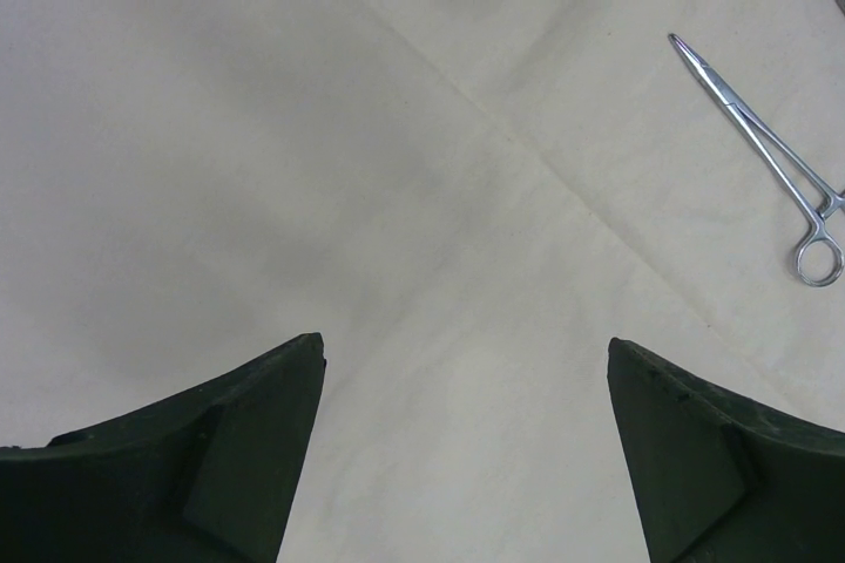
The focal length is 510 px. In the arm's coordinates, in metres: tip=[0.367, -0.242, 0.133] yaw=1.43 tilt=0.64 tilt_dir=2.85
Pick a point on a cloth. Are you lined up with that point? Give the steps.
Cloth: pixel (450, 182)
Where the gripper would land if lowered straight down: (442, 268)
Error right in the picture ≈ 0.004 m
Error up in the picture ≈ 0.043 m
Picture right, in the arm's axes = (cos(yaw), sin(yaw)) = (cos(1.43), sin(1.43)) = (0.140, 0.990)
Picture up, in the arm's axes = (-sin(yaw), cos(yaw)) = (-0.990, 0.140)
Move = error right × picture right + error up × picture up = 0.004 × (0.140, 0.990) + 0.043 × (-0.990, 0.140) = (-0.042, 0.010) m
Target = tip + move = (0.367, -0.242) + (-0.042, 0.010) = (0.325, -0.232) m
Distance to move = √((-0.042)² + 0.010²) = 0.043 m
Lined up (within 0.02 m)? 0.043 ≥ 0.02, so no
